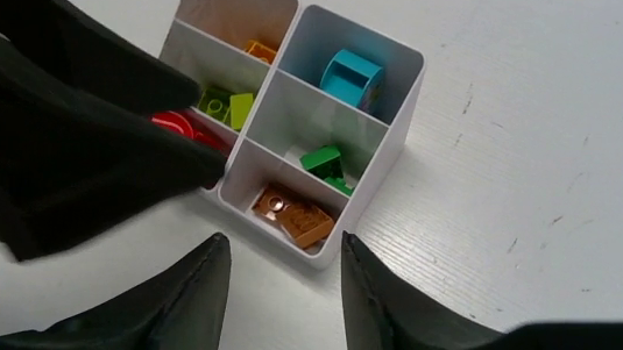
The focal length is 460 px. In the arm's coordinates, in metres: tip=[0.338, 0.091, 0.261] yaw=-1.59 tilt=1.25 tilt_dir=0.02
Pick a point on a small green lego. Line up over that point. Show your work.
Small green lego: pixel (240, 102)
Going straight down, the gripper lands at: (330, 317)
Offset right in the image ≈ -0.067 m
Offset up in the image ≈ 0.165 m
Image right, in the arm's axes = (cos(yaw), sin(yaw)) = (cos(-1.59), sin(-1.59)) = (-0.019, -1.000)
Image up, in the arm's axes = (-sin(yaw), cos(yaw)) = (1.000, -0.019)
Move = offset right * image right + offset up * image up = -0.067 * (-0.019, -1.000) + 0.165 * (1.000, -0.019) = (0.166, 0.064) m
Target = tip + move = (0.338, 0.091) + (0.166, 0.064) = (0.504, 0.155) m
Length of the move = sqrt(0.166^2 + 0.064^2) = 0.178 m
Lined up already (within 0.02 m)? 0.178 >= 0.02, so no
